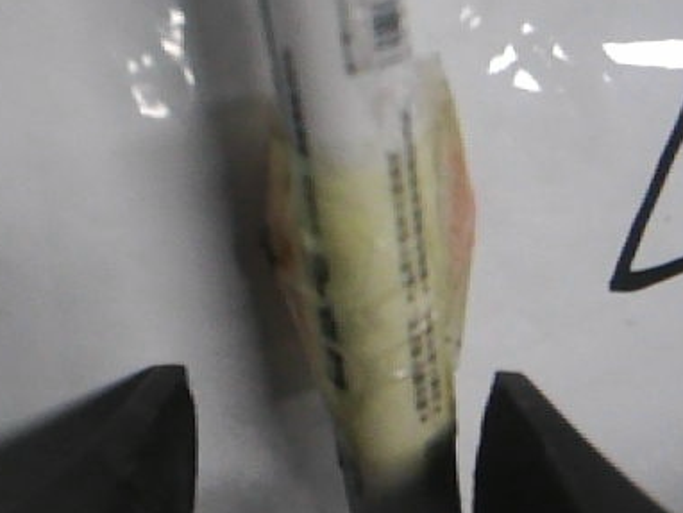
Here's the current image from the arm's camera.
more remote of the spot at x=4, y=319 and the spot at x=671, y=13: spot at x=671, y=13
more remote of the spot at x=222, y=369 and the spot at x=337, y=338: spot at x=222, y=369
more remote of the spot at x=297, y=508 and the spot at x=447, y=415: spot at x=297, y=508
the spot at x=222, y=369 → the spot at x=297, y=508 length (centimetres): 3.1
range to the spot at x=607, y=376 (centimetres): 16.2
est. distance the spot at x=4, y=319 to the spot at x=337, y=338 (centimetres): 4.3
